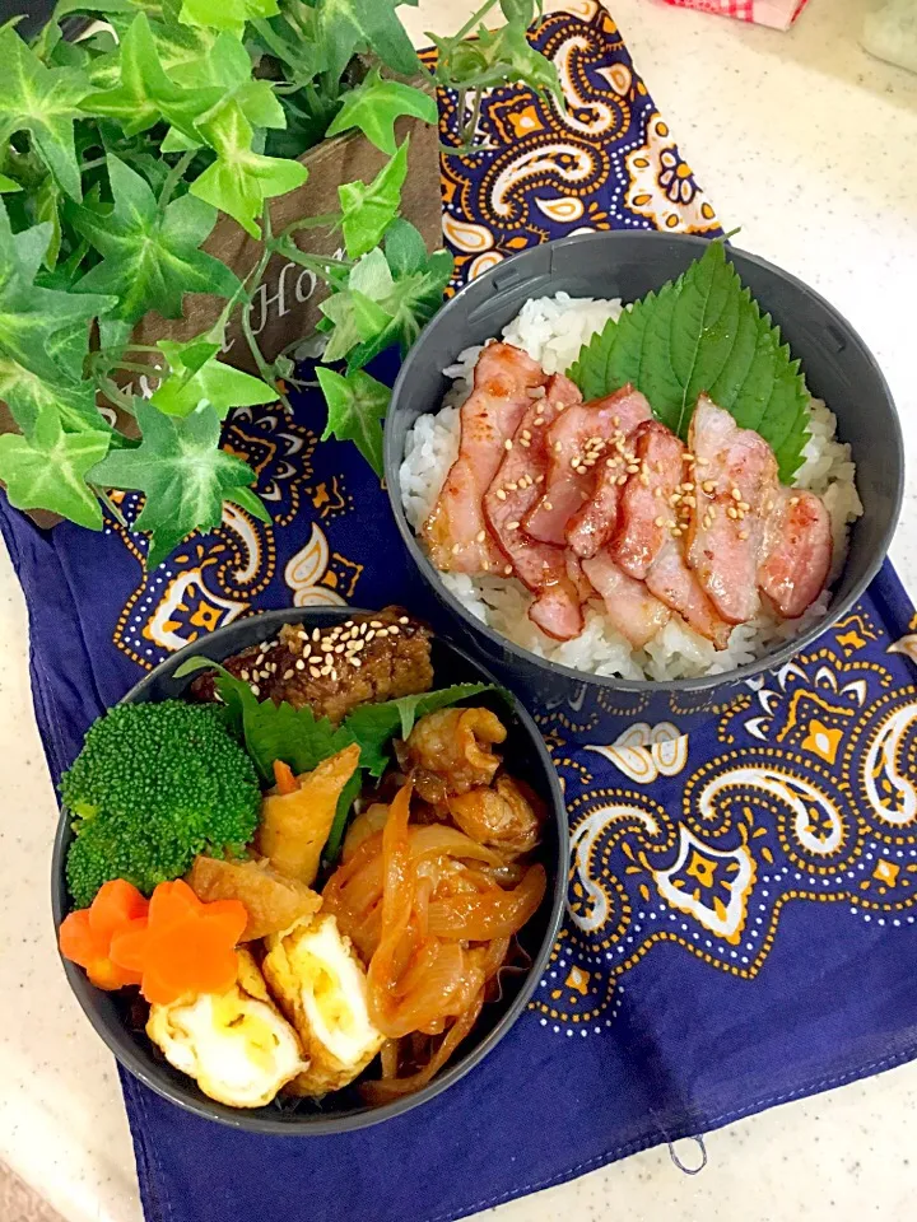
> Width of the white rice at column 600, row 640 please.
About 0.113 metres, judging by the image.
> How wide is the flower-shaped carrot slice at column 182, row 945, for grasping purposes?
0.029 metres wide.
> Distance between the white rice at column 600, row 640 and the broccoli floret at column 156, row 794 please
That's roughly 0.116 metres.
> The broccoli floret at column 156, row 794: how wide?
Around 0.049 metres, I'd say.
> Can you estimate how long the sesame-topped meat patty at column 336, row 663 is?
It's about 0.059 metres long.
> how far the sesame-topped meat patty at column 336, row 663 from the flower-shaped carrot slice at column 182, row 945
Just about 0.081 metres.
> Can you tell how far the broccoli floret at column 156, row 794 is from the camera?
Approximately 0.370 metres.
